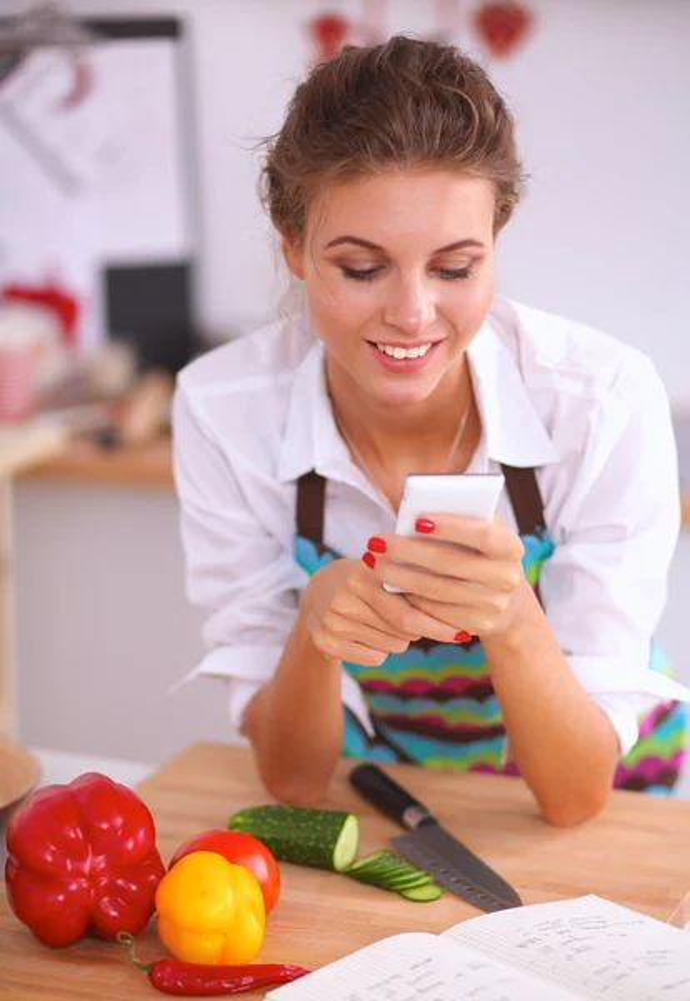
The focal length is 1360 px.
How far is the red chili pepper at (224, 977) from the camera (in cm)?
98.7
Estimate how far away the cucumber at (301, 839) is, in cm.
119.3
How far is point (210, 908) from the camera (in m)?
1.021
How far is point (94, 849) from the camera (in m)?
1.061
